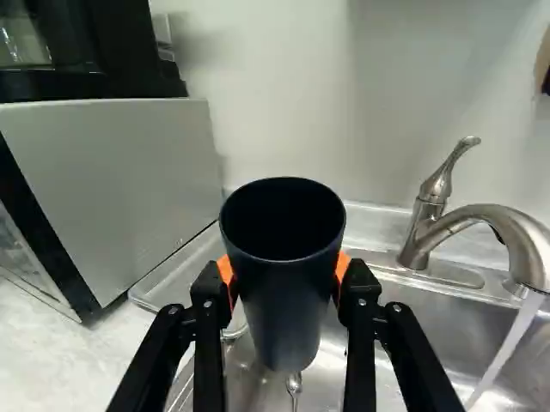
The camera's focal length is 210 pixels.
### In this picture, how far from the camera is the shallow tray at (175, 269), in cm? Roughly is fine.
approximately 44 cm

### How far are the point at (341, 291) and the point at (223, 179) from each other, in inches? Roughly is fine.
approximately 22 in

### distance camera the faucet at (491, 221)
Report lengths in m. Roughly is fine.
approximately 0.23 m

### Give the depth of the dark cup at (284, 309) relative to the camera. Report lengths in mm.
approximately 120 mm

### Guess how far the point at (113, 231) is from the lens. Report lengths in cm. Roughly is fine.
approximately 32 cm

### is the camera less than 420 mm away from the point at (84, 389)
yes

